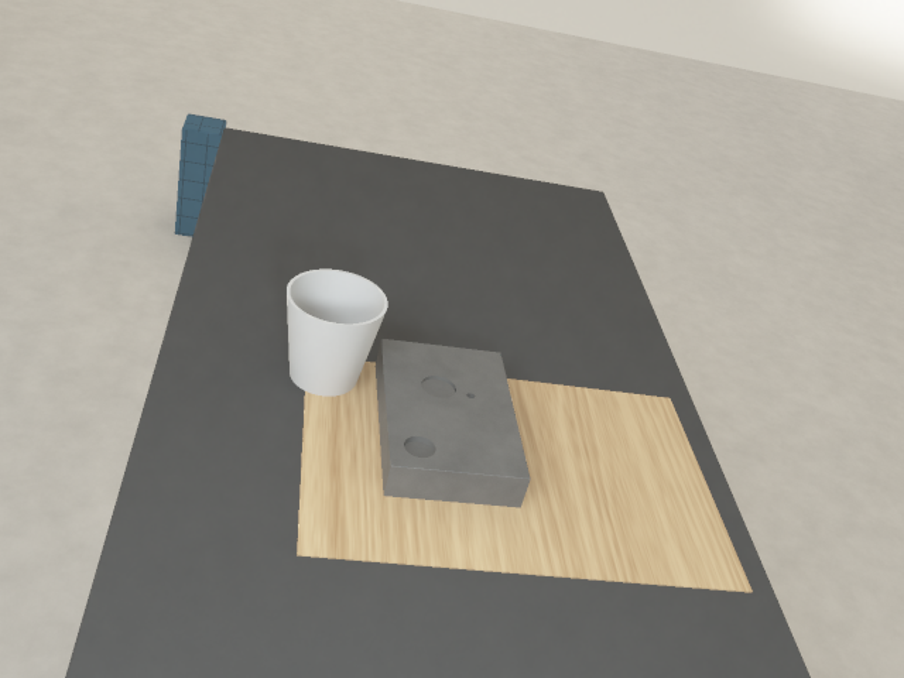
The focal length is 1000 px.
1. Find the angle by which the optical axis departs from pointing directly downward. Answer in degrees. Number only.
57
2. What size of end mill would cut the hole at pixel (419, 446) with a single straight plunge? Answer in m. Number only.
0.027
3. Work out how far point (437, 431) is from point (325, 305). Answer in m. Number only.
0.173
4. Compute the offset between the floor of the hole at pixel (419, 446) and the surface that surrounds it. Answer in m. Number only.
0.006
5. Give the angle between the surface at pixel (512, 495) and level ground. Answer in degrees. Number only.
90
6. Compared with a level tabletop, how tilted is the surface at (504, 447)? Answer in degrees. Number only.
0
